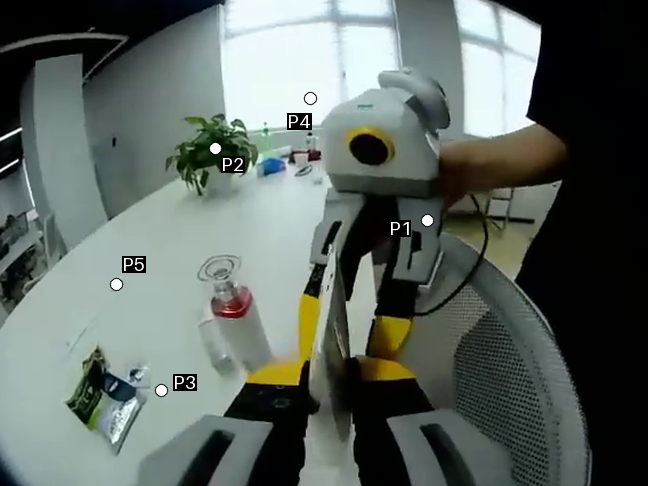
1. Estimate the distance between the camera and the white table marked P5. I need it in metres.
0.431m.
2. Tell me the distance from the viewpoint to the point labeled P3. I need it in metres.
0.233m.
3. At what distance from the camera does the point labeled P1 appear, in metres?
0.148m.
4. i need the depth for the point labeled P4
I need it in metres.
2.085m.
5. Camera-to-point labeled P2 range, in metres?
0.815m.
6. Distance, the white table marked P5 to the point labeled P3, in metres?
0.364m.
